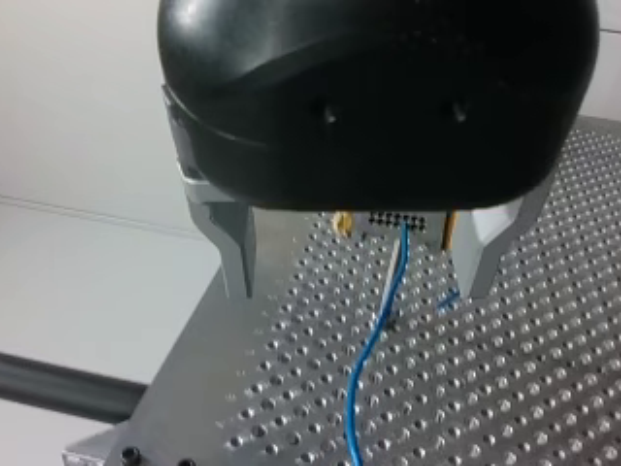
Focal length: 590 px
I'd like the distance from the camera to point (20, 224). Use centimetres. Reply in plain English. The distance from the camera to point (20, 224) is 166.3 cm.
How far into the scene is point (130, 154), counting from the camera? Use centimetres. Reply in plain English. Point (130, 154) has a depth from the camera of 154.6 cm.
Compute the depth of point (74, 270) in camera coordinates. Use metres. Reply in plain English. From the lens, point (74, 270) is about 1.513 m away.
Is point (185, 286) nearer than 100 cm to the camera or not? no
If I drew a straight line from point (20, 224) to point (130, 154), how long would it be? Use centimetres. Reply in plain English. The distance separating point (20, 224) and point (130, 154) is roughly 40.7 cm.
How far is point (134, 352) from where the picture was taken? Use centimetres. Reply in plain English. From the lens, point (134, 352) is about 130.9 cm away.
